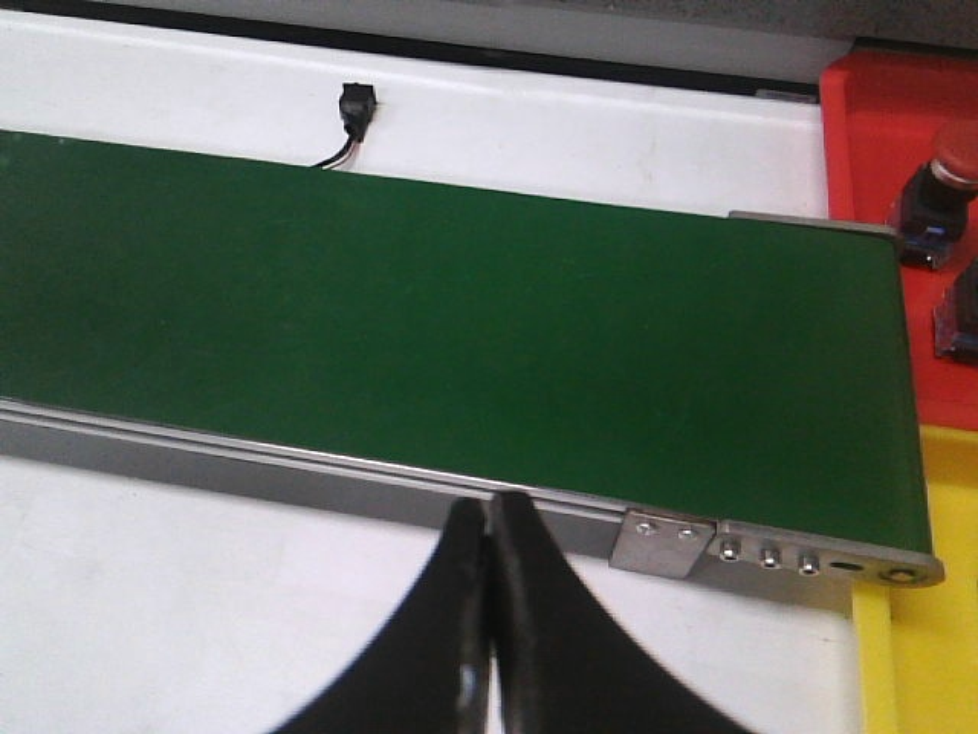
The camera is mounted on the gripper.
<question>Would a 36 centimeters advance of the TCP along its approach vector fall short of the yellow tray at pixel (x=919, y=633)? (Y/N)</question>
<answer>N.</answer>
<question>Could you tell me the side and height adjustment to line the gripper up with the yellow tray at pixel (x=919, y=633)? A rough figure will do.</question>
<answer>Right by 18 centimeters, down by 15 centimeters.</answer>
